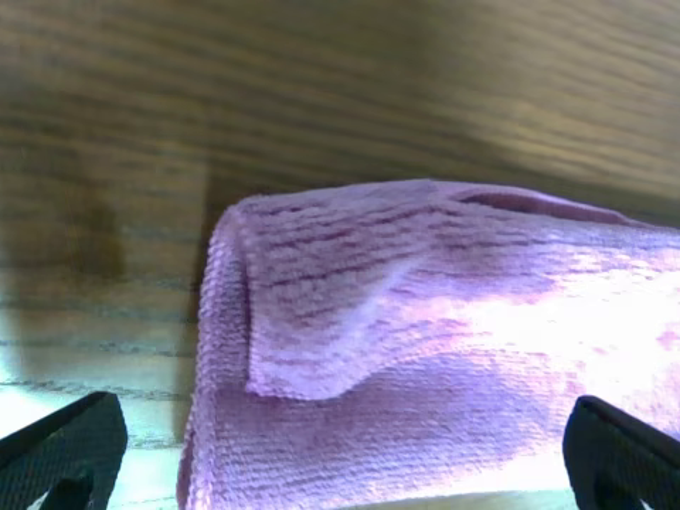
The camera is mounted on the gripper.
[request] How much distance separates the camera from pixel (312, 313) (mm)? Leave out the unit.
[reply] 109
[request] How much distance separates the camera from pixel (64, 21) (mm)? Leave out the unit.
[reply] 107
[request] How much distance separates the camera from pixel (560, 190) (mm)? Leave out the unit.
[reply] 185
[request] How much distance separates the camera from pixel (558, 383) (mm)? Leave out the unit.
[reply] 182
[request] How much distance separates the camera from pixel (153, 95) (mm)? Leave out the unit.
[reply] 118
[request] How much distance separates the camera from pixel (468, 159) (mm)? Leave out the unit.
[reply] 163
